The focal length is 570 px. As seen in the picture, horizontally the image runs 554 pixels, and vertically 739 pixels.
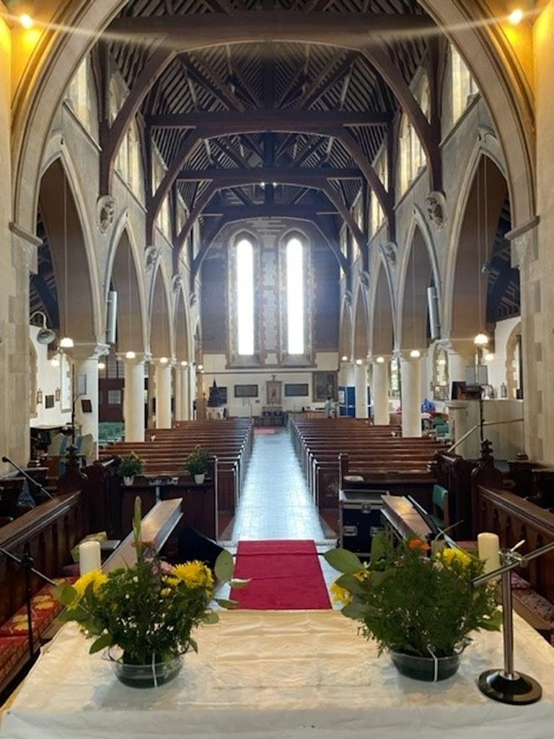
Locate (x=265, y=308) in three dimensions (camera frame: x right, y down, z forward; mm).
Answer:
(-570, -3108, 29281)

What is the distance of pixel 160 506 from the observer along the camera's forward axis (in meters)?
5.07

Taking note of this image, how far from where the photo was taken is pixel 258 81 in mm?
17703

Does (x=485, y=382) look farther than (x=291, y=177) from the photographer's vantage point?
No

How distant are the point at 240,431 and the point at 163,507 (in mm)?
10440

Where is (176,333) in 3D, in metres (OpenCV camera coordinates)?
(-3.58, -1.27, 20.42)

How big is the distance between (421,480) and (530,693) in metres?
6.06

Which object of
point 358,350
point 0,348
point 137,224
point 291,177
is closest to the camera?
point 0,348

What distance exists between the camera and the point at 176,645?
1726 millimetres

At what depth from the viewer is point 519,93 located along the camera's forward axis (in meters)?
6.41

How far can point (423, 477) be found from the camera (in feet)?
24.8

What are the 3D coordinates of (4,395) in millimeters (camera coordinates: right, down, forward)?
(-2969, 279, 6262)

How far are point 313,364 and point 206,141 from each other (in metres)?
13.5

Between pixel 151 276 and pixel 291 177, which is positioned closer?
pixel 151 276

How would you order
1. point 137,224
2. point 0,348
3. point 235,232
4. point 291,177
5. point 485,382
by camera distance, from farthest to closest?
point 235,232
point 291,177
point 137,224
point 485,382
point 0,348

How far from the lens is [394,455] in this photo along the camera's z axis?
1007 cm

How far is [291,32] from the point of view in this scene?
405 inches

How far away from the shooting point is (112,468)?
6902 mm

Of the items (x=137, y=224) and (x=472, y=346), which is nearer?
(x=472, y=346)

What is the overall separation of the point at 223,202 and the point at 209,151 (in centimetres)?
523

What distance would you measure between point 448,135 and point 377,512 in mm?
7393

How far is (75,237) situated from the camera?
10.1 metres

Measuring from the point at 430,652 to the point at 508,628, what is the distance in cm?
24
